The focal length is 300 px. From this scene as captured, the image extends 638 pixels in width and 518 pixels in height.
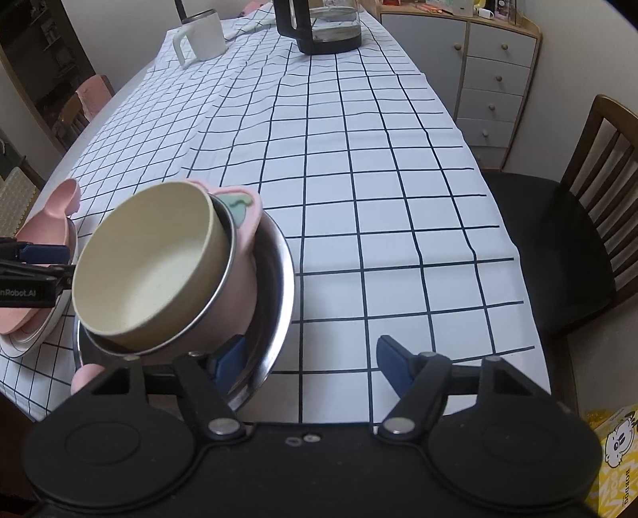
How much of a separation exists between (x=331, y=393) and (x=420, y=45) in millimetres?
1005

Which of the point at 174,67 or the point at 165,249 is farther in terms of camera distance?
the point at 174,67

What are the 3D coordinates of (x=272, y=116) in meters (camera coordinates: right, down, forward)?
(-0.056, -0.209, 0.362)

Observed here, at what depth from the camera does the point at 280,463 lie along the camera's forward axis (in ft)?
0.152

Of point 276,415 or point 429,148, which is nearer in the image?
point 276,415

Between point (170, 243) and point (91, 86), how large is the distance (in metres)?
1.396

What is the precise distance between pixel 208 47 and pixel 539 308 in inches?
38.43

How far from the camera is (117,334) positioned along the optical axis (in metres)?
0.112

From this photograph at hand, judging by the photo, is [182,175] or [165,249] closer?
[165,249]

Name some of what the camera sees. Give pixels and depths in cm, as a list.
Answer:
- cream bowl (148, 267): 17.6 cm
- steel bowl (279, 287): 16.4 cm
- pink pot (239, 279): 14.9 cm

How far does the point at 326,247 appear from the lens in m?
0.248

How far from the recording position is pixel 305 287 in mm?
233

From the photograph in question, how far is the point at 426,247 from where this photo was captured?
0.768 feet

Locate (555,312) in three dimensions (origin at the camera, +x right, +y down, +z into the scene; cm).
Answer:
(51.4, 8.8, 47.0)

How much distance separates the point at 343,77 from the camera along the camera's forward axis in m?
0.406

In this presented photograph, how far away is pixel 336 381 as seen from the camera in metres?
0.194

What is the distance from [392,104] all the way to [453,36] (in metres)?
0.693

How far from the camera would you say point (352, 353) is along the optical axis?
0.662 feet
